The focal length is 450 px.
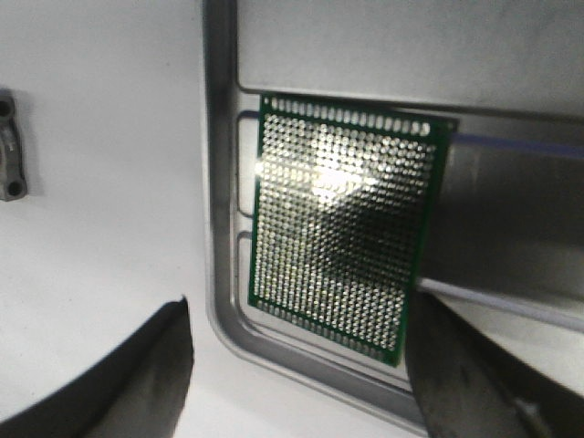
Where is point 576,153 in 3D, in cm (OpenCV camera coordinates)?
(6.8, -1.3, 10.7)

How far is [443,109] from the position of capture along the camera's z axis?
119 mm

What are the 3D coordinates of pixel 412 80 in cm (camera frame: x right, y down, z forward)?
(3.3, -3.4, 12.1)

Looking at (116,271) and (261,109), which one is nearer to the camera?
(261,109)

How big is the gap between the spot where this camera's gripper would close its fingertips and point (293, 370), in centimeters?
5.9

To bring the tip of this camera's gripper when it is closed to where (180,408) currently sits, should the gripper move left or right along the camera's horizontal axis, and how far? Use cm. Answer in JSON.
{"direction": "left", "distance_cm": 2.8}

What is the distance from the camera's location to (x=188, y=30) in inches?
6.22

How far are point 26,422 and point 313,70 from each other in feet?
0.361

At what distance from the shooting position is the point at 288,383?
18.1cm

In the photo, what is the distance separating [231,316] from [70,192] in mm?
105

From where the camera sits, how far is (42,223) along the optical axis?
241 millimetres

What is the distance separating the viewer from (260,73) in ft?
0.474

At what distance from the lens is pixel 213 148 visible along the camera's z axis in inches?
6.22

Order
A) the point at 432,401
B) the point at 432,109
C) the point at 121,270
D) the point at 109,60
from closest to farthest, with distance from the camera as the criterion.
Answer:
the point at 432,401, the point at 432,109, the point at 109,60, the point at 121,270

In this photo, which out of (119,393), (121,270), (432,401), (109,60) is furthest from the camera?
(121,270)

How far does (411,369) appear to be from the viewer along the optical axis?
11.2 cm

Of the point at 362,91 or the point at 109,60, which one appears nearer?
the point at 362,91

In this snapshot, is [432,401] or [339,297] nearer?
[432,401]

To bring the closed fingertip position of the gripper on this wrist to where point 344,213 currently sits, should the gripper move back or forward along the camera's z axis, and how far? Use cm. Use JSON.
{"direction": "forward", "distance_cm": 2.5}

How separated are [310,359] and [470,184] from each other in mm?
87

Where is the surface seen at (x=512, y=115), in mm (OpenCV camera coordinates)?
(55, -23, 111)

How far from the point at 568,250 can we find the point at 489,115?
0.128 feet

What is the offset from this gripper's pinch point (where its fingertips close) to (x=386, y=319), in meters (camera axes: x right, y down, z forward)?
(0.028, 0.004, 0.028)

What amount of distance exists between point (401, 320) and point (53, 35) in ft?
0.602

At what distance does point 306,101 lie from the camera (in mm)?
138

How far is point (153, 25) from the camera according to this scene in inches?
6.50

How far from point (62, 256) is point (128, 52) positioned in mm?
122
